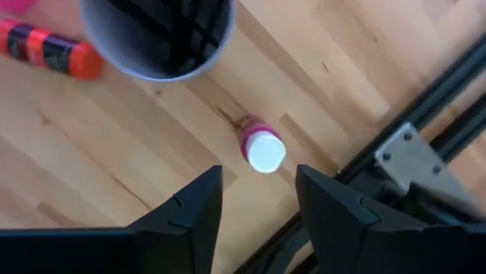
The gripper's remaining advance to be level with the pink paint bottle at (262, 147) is 2.4 in.
